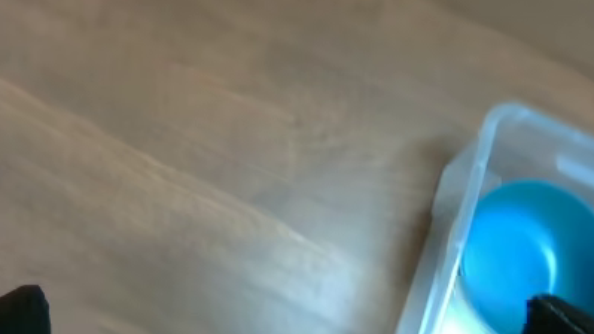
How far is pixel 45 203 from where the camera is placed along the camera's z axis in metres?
0.514

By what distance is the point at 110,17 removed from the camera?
58.2cm

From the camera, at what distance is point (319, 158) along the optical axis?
0.572m

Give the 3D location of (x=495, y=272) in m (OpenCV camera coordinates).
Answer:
(0.215, 0.114, 0.535)

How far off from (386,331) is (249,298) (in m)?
0.151

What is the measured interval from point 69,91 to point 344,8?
360 millimetres

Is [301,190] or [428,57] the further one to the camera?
[428,57]

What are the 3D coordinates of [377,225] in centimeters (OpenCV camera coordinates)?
(9.2, 6.7, 56.0)

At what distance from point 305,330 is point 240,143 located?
21.7 cm

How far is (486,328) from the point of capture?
1.491 feet

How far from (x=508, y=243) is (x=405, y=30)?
0.975ft

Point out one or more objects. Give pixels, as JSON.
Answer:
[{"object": "container", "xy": [438, 273]}]

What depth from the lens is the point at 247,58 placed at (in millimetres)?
594

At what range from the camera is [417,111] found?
60.8cm

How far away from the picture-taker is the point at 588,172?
0.502 metres

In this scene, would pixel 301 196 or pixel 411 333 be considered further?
pixel 301 196

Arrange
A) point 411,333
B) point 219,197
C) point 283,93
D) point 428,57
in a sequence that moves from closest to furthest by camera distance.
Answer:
point 411,333 → point 219,197 → point 283,93 → point 428,57

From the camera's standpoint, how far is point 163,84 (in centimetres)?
56.9
